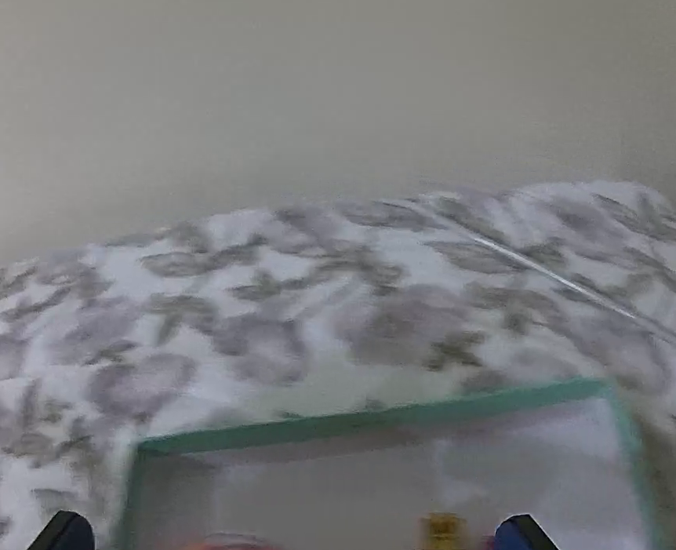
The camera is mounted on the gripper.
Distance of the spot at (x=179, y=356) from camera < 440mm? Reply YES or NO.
YES
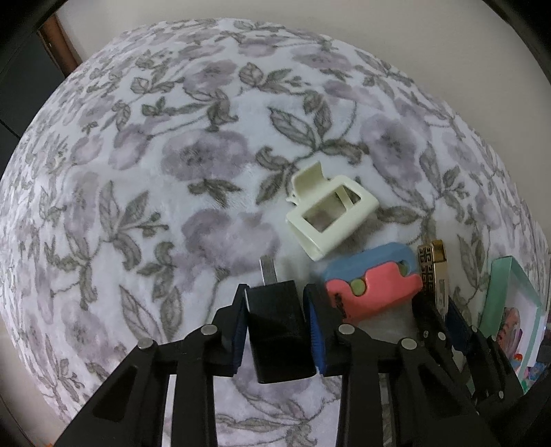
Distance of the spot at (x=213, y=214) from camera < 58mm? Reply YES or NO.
NO
